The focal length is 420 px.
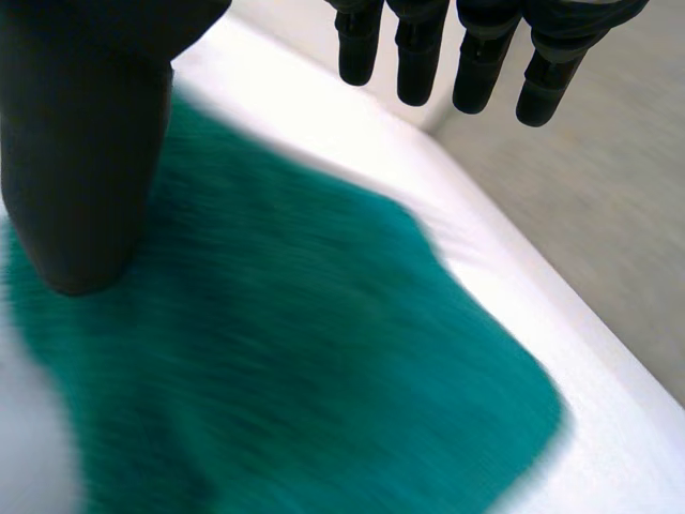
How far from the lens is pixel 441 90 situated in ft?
2.764

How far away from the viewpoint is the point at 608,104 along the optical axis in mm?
646

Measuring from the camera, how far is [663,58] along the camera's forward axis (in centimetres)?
60.1

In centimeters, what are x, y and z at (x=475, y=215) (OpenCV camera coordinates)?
(19.3, -5.3, 59.3)

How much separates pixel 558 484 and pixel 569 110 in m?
0.640

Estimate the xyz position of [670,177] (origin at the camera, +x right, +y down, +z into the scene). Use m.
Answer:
(0.454, -0.104, 0.572)

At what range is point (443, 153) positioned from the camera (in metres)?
0.850

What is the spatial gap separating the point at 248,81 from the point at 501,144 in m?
0.520

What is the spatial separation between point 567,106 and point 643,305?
0.340 meters

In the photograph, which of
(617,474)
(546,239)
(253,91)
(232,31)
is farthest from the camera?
(546,239)

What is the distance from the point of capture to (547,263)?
0.666 meters

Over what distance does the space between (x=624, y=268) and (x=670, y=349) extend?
0.119m

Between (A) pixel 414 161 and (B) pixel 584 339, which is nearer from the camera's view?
(B) pixel 584 339

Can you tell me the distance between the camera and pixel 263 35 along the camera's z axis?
62.7cm

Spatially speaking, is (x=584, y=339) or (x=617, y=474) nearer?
(x=617, y=474)

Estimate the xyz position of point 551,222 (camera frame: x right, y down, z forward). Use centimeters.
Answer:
(34.7, -5.1, 68.3)

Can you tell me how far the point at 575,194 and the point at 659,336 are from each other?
0.237m

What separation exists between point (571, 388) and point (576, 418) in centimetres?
4.1

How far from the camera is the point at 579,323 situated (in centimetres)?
51.1

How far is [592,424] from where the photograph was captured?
31.4cm

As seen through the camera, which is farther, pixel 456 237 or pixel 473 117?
pixel 473 117

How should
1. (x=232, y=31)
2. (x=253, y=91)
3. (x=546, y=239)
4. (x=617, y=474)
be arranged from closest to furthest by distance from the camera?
(x=617, y=474)
(x=253, y=91)
(x=232, y=31)
(x=546, y=239)

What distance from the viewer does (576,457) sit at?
0.264 meters
